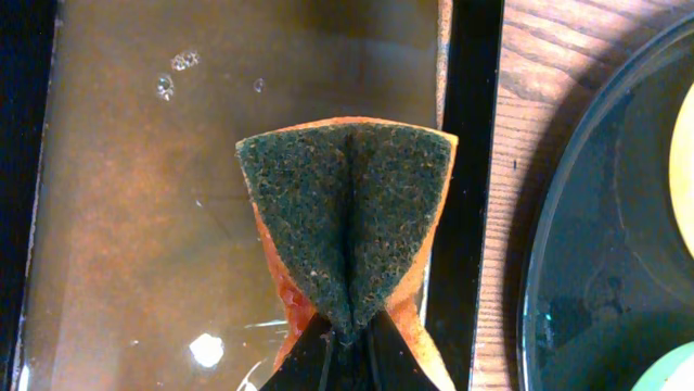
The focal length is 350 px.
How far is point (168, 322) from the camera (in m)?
0.153
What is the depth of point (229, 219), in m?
0.158
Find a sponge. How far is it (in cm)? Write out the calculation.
Pixel: (348, 175)
Edges: (342, 343), (346, 118)
Size in pixels = sqrt((346 - 342)^2 + (343 - 118)^2) = 225 px
Real size: about 5.6 cm
Distance from the camera = focal length * real size / size in pixels = 350 * 5.6 / 225 = 8.7 cm
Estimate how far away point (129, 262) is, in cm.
15.0
